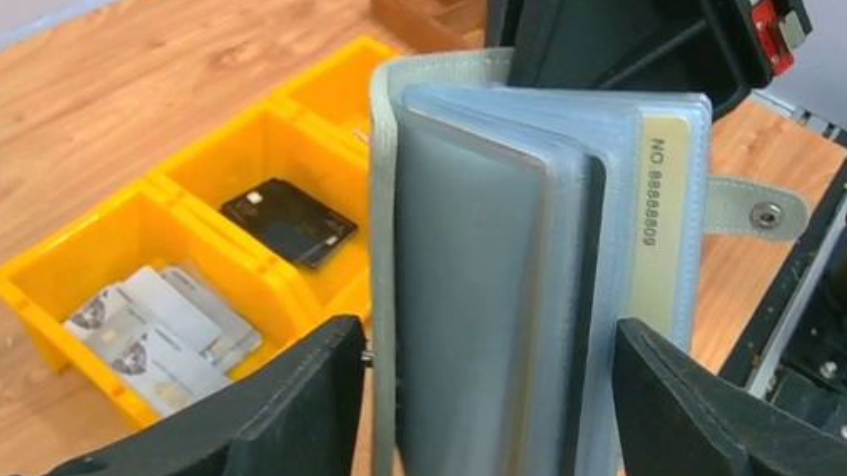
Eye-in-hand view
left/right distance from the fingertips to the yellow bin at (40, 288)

29.4 cm left

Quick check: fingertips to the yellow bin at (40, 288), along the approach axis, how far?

18.7 cm

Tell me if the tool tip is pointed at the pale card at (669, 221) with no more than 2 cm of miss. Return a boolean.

false

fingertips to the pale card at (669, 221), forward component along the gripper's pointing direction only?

1.8 cm

